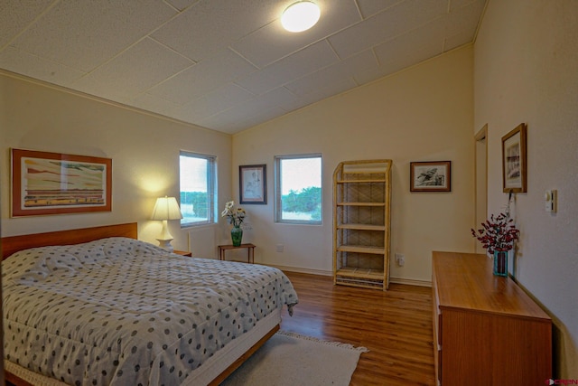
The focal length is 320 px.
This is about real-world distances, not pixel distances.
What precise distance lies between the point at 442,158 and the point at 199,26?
3.15 meters

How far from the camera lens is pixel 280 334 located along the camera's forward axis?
9.30ft

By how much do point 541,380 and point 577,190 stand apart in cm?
94

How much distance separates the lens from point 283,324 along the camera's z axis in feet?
10.00

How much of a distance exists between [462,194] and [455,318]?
259 cm

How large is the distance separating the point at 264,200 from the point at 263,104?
153 cm

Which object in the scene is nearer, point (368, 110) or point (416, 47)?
point (416, 47)

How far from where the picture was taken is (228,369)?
6.85ft

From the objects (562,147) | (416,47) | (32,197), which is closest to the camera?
(562,147)

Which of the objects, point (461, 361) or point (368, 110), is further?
point (368, 110)

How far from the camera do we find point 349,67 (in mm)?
3697

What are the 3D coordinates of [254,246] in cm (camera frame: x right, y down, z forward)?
(-53, 81, 482)

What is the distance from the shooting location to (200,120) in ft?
14.4

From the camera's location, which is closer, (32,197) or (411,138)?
(32,197)

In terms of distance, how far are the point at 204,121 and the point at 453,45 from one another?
10.8ft

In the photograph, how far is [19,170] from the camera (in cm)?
264

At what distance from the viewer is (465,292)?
1.94m

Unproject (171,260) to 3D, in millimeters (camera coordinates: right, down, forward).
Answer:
(-1137, 653, 3062)

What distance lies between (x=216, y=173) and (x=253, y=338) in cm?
308

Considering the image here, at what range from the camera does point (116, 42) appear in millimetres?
2457

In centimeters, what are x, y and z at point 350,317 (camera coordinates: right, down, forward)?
(62, 124, 317)

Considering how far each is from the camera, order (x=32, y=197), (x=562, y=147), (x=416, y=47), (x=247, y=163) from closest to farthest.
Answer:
1. (x=562, y=147)
2. (x=32, y=197)
3. (x=416, y=47)
4. (x=247, y=163)

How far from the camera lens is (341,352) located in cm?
253
